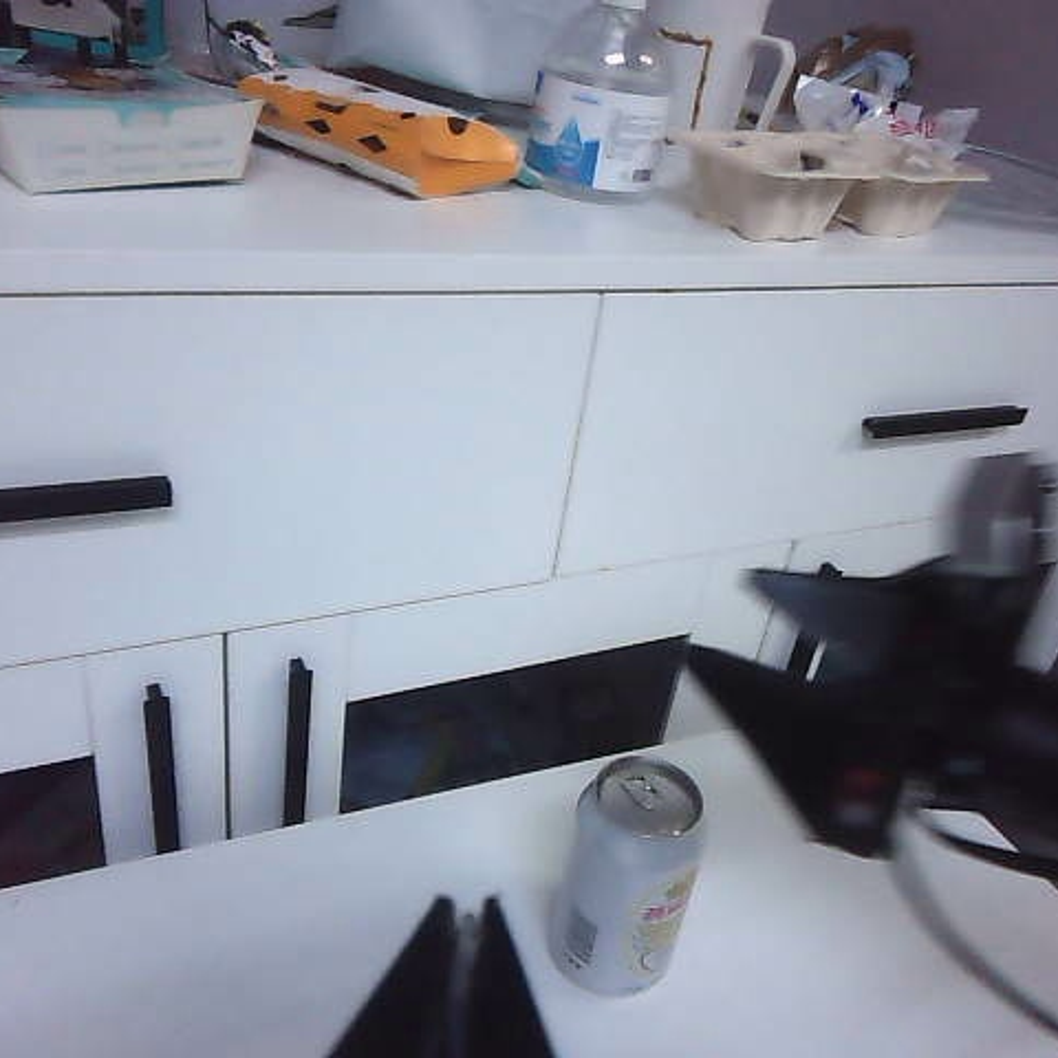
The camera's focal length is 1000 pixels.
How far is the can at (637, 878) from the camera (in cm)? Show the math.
Physical size ~ 5.9 cm
Opposite edges: (570, 863), (690, 890)
Size in the image = sqrt((690 - 570)**2 + (890 - 863)**2) = 123 px
Distance from the camera = focal length * physical size / size in the image = 1000 * 5.9 / 123 = 48.0 cm
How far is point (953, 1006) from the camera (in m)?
0.548
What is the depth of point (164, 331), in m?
0.451
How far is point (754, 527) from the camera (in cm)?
70.2
